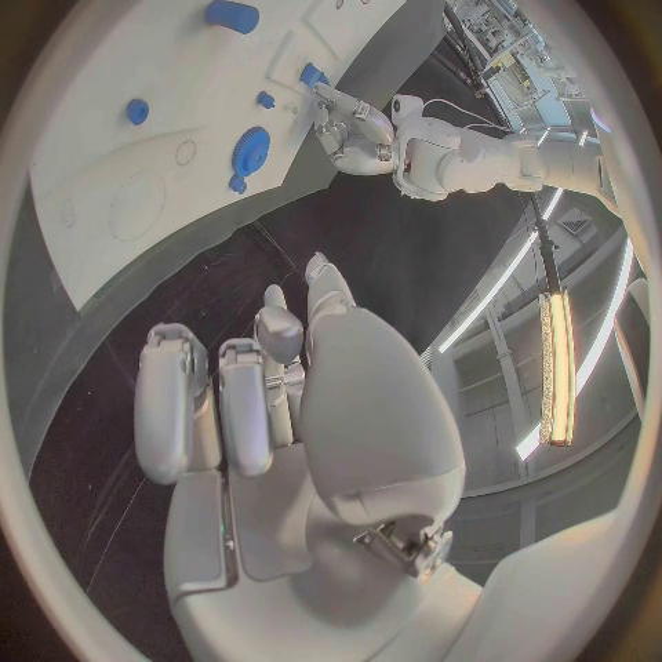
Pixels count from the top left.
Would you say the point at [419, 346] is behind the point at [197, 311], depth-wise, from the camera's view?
Yes.
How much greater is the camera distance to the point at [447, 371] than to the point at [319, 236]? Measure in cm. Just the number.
126.8
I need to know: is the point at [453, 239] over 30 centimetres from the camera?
Yes.
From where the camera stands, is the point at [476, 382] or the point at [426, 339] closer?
point at [426, 339]
